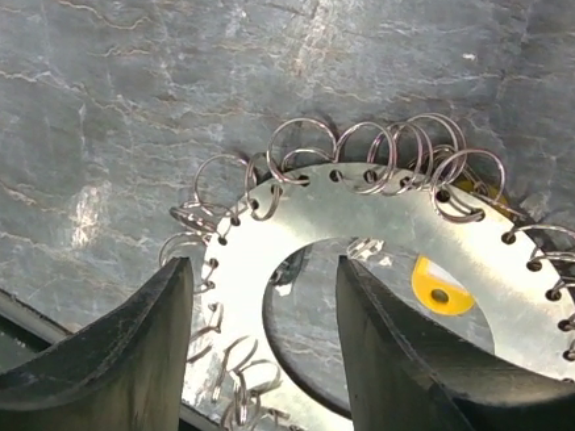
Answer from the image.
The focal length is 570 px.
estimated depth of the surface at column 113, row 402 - 73 mm
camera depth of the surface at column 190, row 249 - 229 mm
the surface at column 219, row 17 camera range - 181 mm
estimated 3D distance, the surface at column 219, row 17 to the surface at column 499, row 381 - 147 mm
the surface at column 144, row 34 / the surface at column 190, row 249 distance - 84 mm
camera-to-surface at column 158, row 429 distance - 100 mm
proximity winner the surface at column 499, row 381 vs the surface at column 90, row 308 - The surface at column 499, row 381
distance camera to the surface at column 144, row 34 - 194 mm
